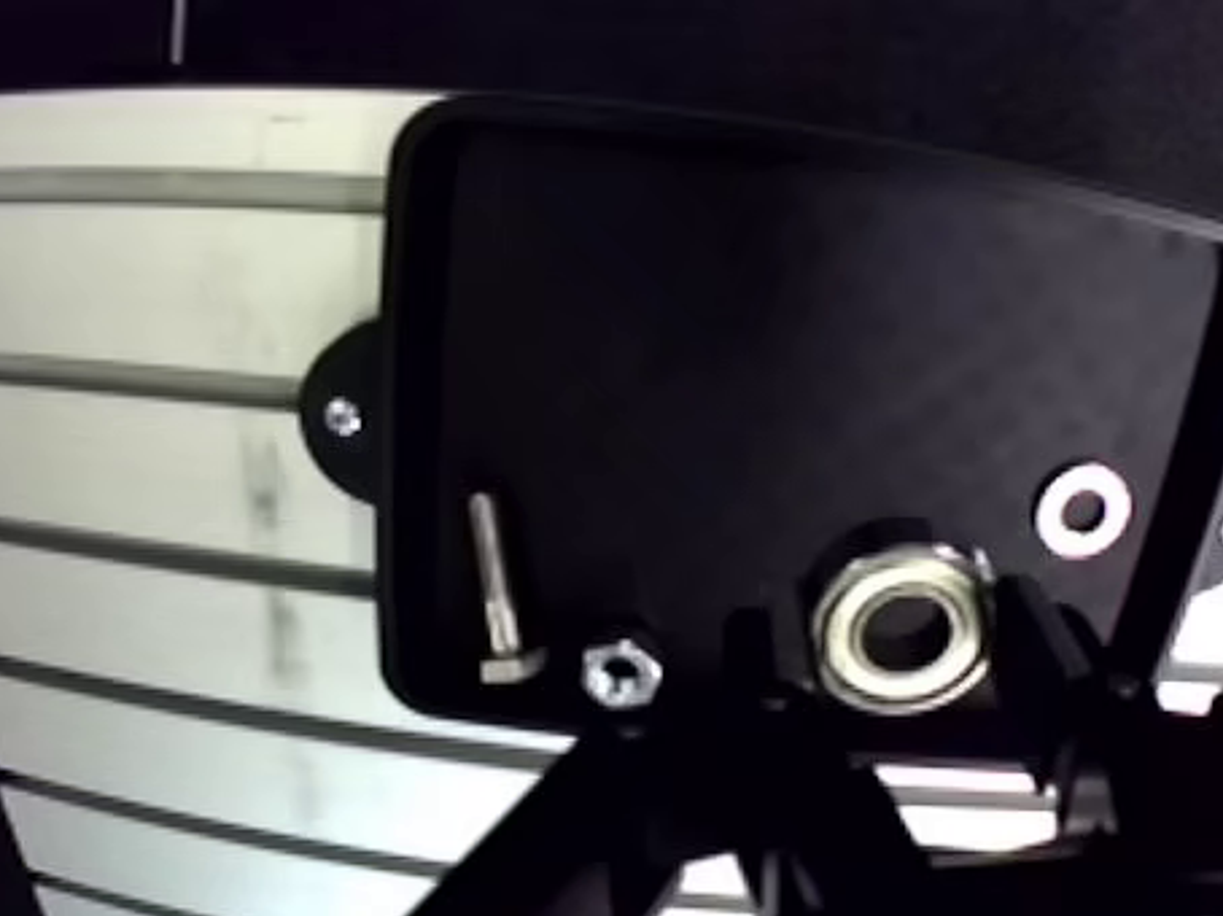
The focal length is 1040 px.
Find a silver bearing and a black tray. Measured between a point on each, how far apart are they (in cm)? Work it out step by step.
Silver bearing: pixel (914, 575), depth ≈ 17.0 cm
Black tray: pixel (763, 335), depth ≈ 22.7 cm
Difference across the image ≈ 5.5 cm
Depth difference = 22.7 − 17.0 = 5.7 cm
Distance = √(difference across the image² + depth difference²) = √(5.5² + 5.7²) = 7.9 cm
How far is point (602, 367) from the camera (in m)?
0.229
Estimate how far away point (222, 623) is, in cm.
26.2
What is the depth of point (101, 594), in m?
0.258
